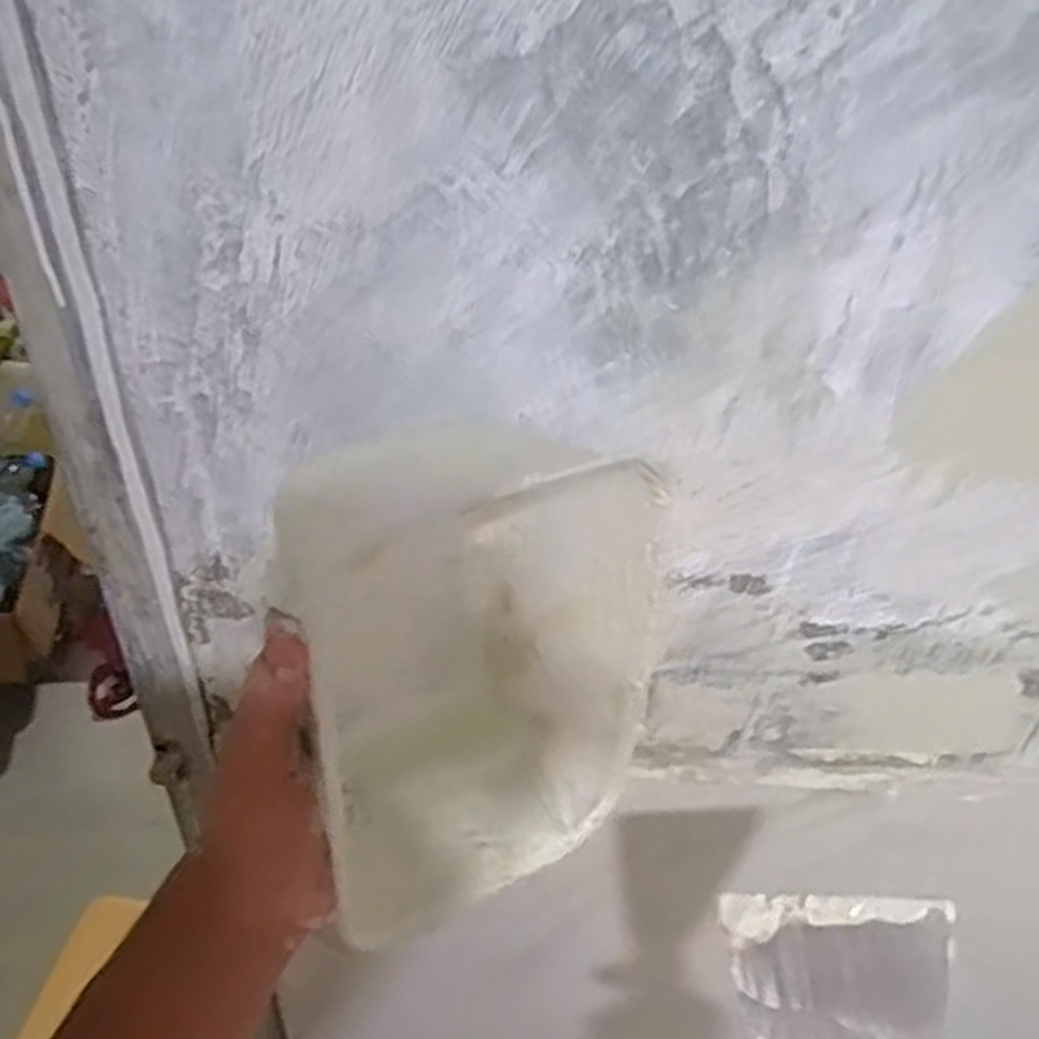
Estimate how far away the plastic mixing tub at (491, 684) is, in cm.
33.1
